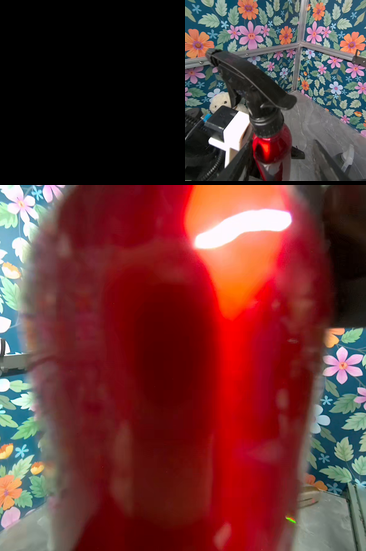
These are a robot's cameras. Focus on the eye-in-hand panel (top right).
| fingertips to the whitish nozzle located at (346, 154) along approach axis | 16.3 cm. |
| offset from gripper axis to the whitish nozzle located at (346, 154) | Right 23.8 cm; down 26.9 cm. |
